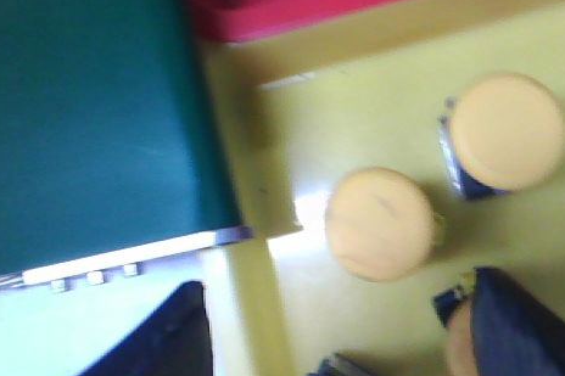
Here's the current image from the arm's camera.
Edge to edge, the yellow button at column 507, row 122 spans 0.04 m.
